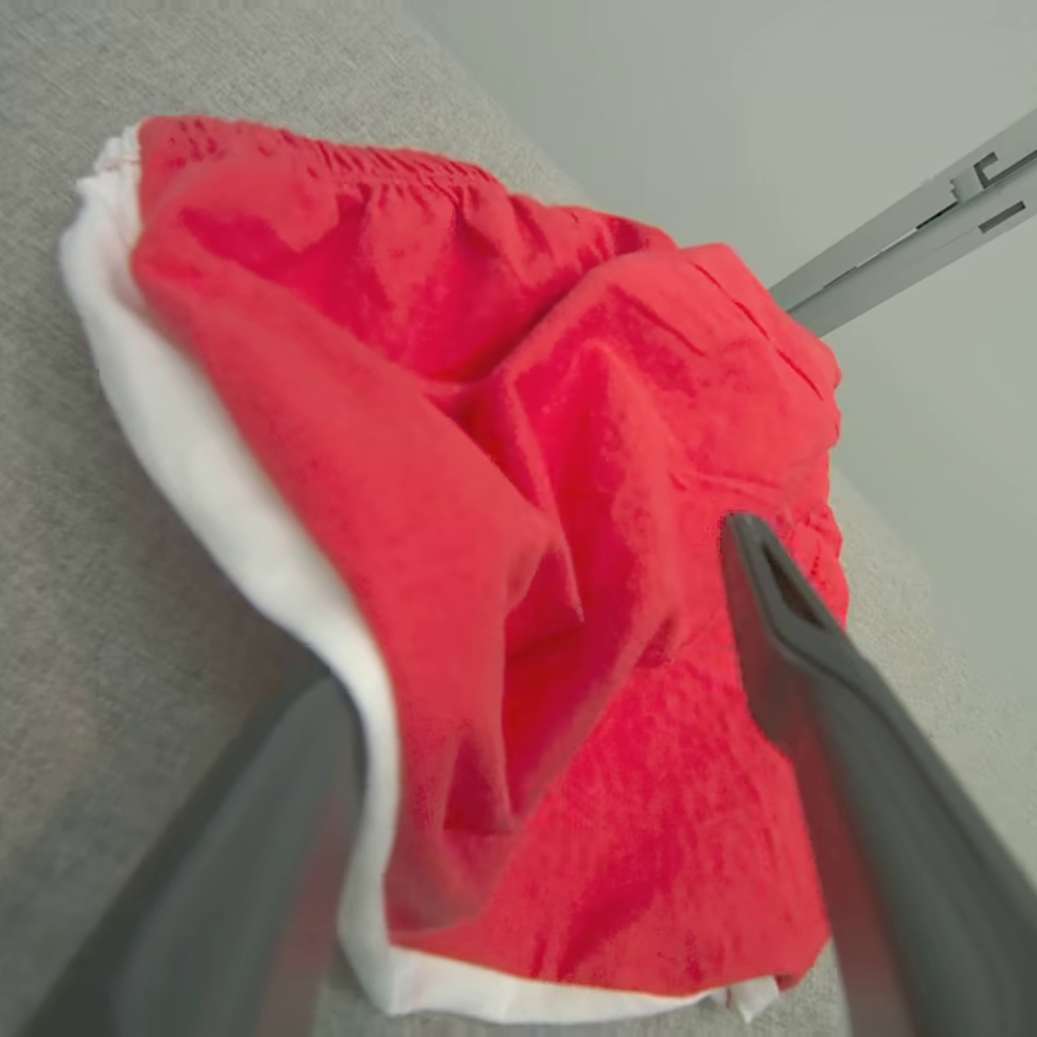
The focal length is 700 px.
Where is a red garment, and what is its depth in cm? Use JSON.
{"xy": [524, 386], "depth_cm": 12.3}
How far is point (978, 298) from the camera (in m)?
0.594
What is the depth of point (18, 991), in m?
0.082
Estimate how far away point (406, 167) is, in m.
0.138
